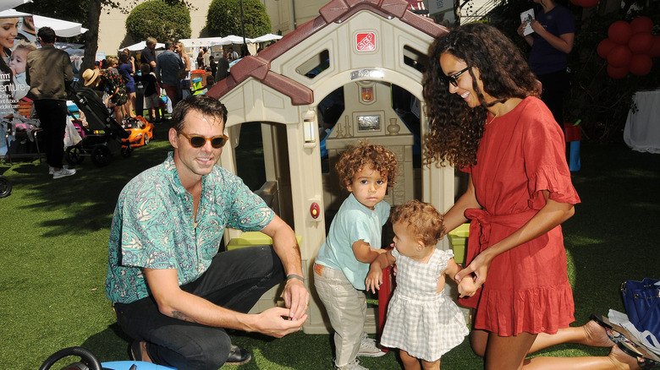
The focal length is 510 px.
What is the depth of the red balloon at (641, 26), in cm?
723.0
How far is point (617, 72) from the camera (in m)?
7.758
